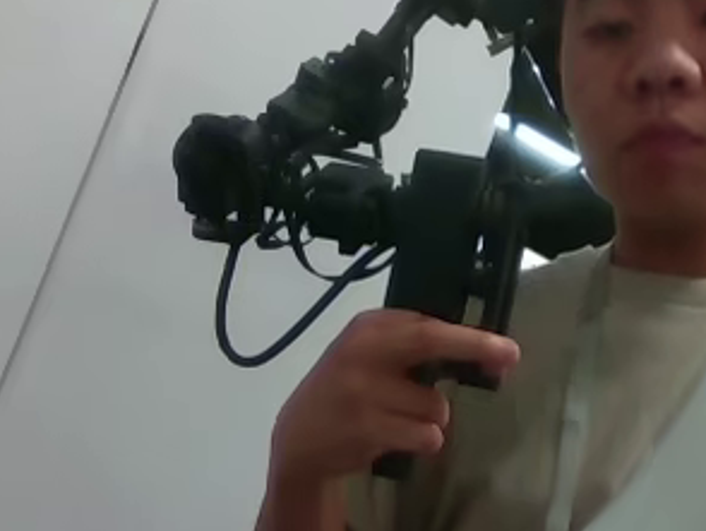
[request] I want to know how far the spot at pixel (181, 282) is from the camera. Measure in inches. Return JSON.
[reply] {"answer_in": 51.7}
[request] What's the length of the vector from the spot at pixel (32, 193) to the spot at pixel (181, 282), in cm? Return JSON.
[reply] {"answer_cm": 15.2}
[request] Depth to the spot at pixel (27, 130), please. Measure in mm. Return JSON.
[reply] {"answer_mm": 1247}
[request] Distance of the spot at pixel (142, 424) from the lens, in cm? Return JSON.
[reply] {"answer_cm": 128.3}
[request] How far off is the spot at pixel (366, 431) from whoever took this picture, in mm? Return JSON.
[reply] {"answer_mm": 692}
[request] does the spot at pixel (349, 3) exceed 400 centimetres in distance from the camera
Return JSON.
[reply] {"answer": false}
